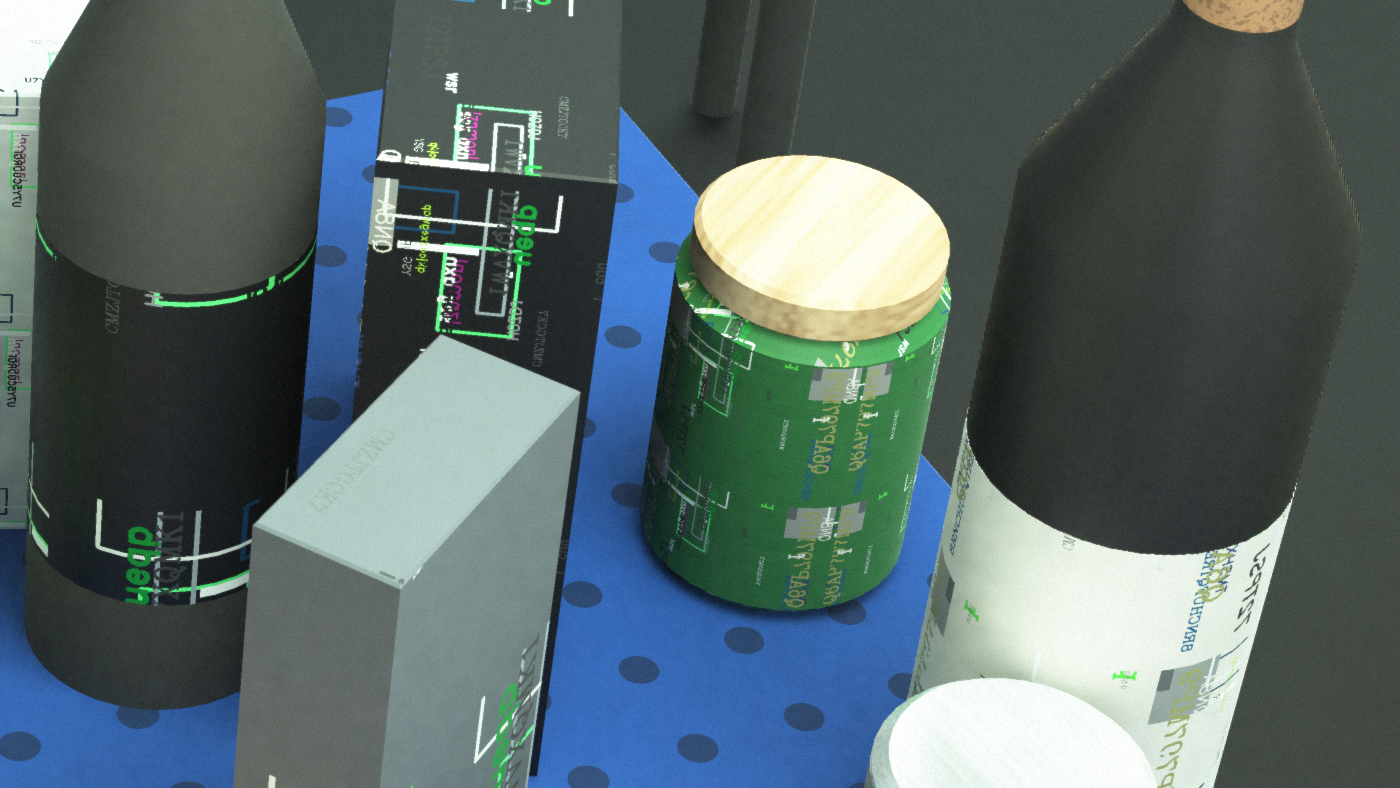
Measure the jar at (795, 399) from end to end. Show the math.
Physical size ≈ 13.7 cm
Edges: (764, 609), (832, 158)
Size in pixels = √((832 − 764)² + (609 − 158)²) = 456 px
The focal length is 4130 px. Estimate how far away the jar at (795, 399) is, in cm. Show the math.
Distance = focal length × physical size ÷ size in pixels = 4130 × 13.7 ÷ 456 = 124.1 cm
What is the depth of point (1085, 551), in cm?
105.4
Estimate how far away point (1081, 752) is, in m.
1.057
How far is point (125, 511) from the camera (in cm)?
114.1
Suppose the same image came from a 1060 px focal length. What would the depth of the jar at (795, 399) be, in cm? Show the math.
Distance = focal length × physical size ÷ size in pixels = 1060 × 13.7 ÷ 456 = 31.8 cm
